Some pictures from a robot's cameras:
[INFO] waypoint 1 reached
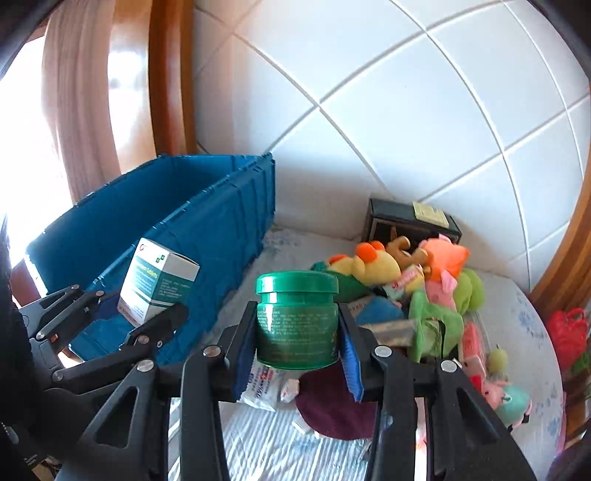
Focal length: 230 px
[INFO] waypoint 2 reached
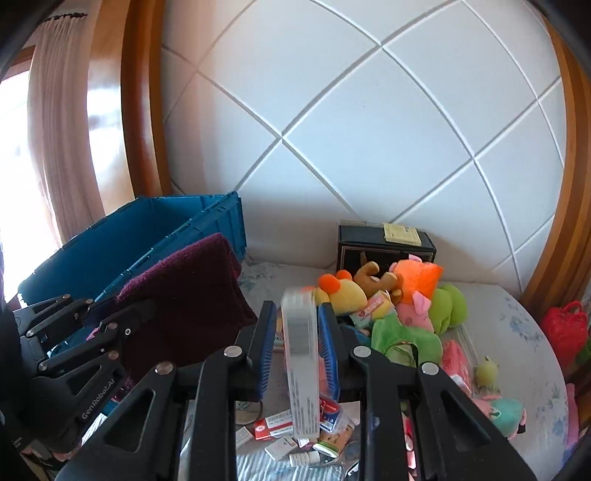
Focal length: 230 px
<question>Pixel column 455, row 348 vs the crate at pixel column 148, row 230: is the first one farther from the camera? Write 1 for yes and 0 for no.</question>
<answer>0</answer>
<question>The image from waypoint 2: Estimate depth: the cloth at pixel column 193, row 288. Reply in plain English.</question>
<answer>Roughly 6.6 in.</answer>
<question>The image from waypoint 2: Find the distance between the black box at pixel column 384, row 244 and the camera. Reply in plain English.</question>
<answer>Estimated at 22.3 in.</answer>
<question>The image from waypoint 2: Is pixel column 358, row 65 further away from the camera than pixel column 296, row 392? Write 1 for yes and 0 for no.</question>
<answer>1</answer>
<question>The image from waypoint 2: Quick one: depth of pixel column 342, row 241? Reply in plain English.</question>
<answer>23.4 in.</answer>
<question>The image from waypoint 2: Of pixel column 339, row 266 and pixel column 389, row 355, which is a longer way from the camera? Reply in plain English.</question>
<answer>Pixel column 339, row 266 sits farther back.</answer>
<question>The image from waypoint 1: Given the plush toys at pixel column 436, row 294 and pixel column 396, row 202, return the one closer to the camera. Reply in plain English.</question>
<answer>The plush toys at pixel column 436, row 294, it seems.</answer>
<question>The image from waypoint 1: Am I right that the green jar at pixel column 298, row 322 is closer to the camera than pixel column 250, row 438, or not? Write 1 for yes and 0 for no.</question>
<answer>1</answer>
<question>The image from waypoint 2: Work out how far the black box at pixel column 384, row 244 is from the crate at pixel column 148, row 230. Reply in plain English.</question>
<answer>Best guess: 30.4 in.</answer>
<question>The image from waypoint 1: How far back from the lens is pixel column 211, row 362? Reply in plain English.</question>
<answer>Depth: 2.7 in.</answer>
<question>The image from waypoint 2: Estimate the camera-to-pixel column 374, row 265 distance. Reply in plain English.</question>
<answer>Depth: 20.5 in.</answer>
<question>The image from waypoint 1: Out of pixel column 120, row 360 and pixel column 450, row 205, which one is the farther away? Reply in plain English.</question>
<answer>Pixel column 450, row 205 is farther.</answer>
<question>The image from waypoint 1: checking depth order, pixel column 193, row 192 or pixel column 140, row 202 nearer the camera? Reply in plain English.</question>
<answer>It looks like pixel column 140, row 202 is nearer.</answer>
